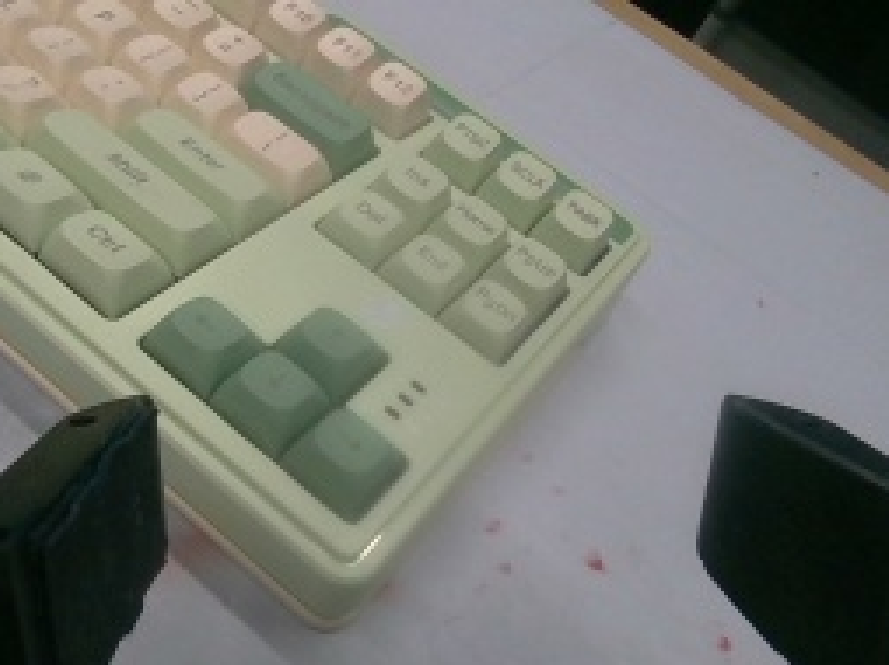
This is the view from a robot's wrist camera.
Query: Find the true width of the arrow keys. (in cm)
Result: approx. 1.7 centimetres
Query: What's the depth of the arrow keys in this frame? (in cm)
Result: approx. 14.7 centimetres
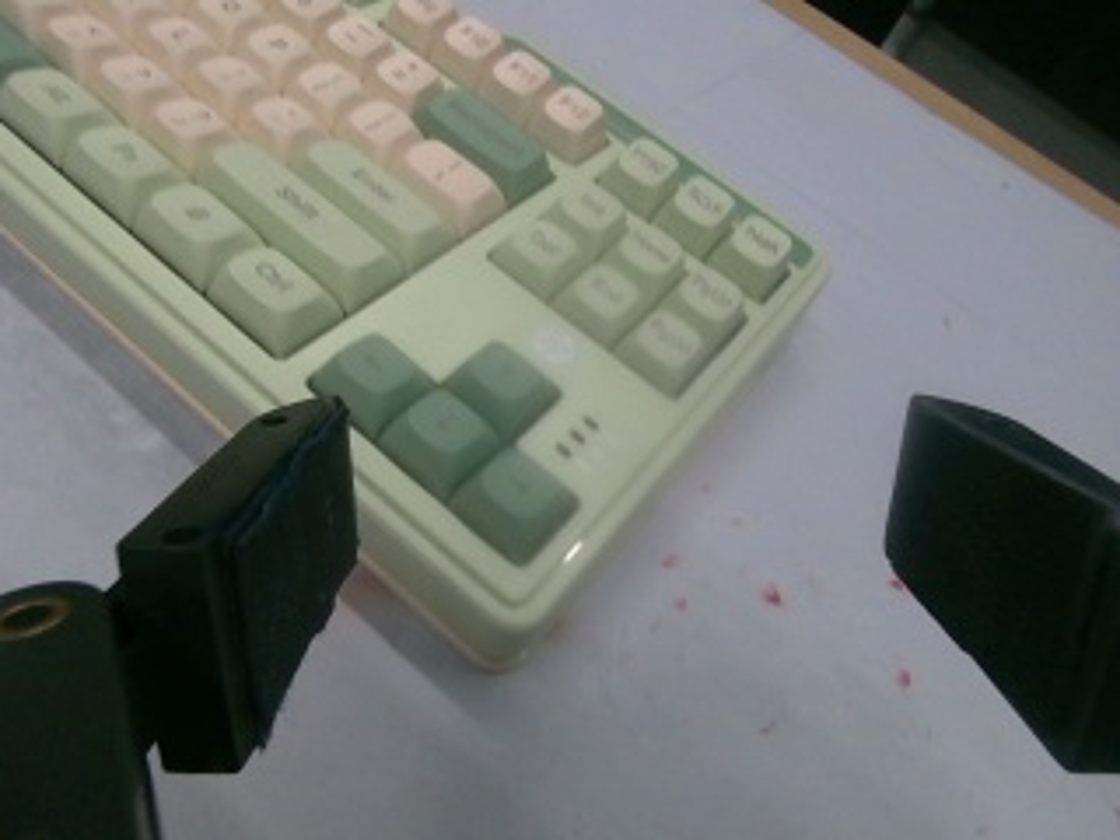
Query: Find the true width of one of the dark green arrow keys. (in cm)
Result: approx. 1.7 centimetres
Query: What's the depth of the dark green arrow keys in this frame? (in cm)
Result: approx. 14.8 centimetres
